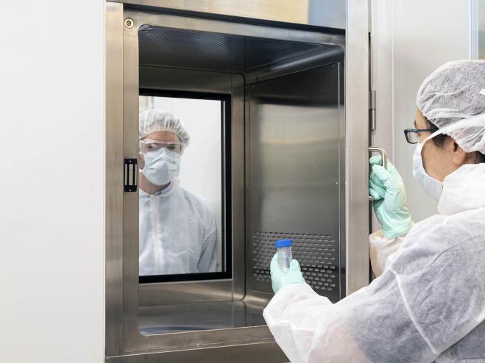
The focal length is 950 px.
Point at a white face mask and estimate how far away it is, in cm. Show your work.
Pixel: (422, 174)
Opposite edges: (419, 142), (432, 198)
Size in pixels = √((432 - 419)² + (198 - 142)²) = 57 px
Real size ≈ 10.6 cm
Depth = focal length · real size / size in pixels = 950 · 10.6 / 57 = 176.7 cm
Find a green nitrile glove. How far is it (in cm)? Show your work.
Pixel: (389, 199)
Opposite edges: (377, 156), (399, 236)
Size in pixels = √((399 - 377)² + (236 - 156)²) = 83 px
Real size ≈ 18.0 cm
Depth = focal length · real size / size in pixels = 950 · 18.0 / 83 = 206.0 cm
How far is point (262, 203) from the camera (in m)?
2.289
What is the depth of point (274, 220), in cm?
226.6
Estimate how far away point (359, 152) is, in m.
2.001
